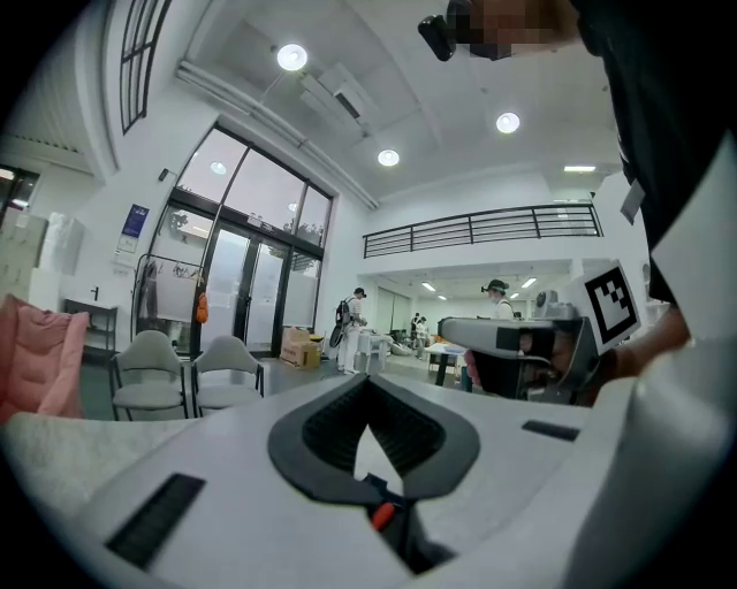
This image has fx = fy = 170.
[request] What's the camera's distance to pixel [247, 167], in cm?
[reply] About 266.0cm from the camera.
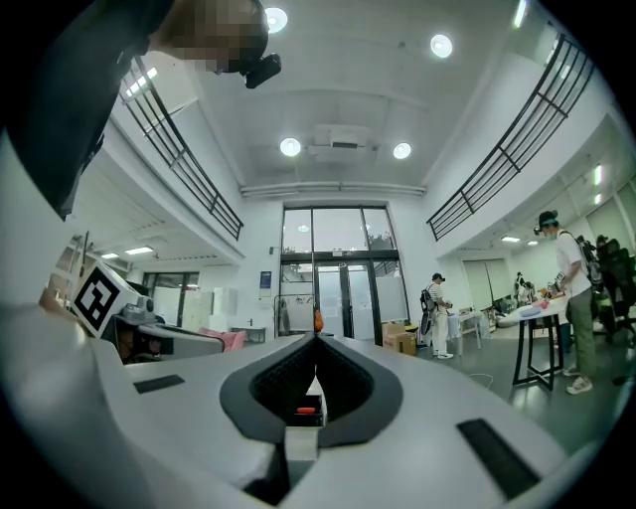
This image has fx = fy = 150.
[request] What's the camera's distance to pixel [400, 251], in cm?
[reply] About 405.4cm from the camera.
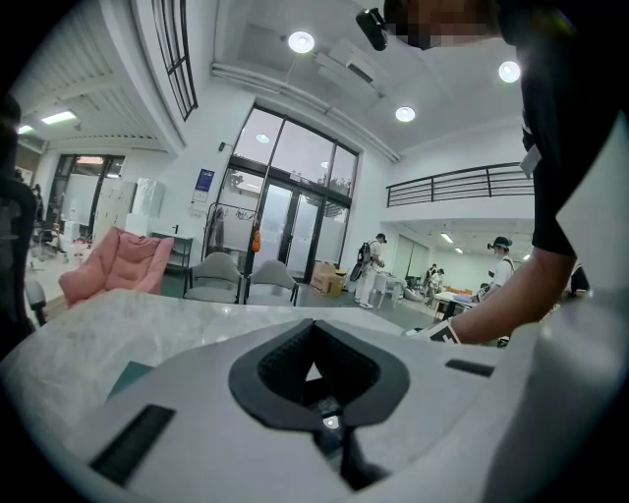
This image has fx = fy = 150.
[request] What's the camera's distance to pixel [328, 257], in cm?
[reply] About 429.2cm from the camera.
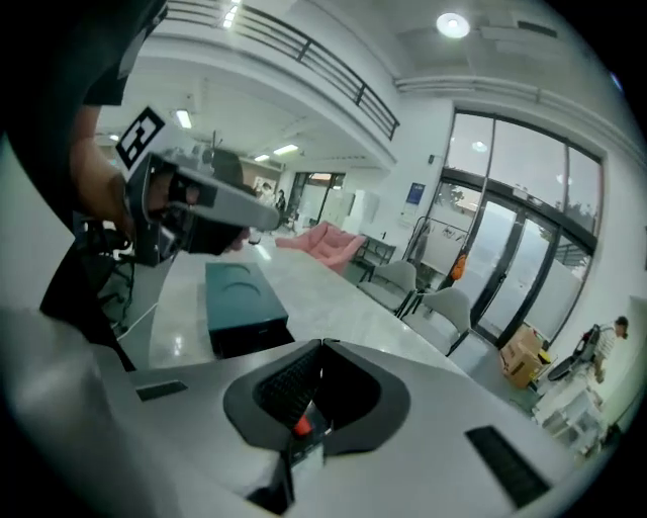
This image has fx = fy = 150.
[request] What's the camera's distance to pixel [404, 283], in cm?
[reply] About 144.5cm from the camera.
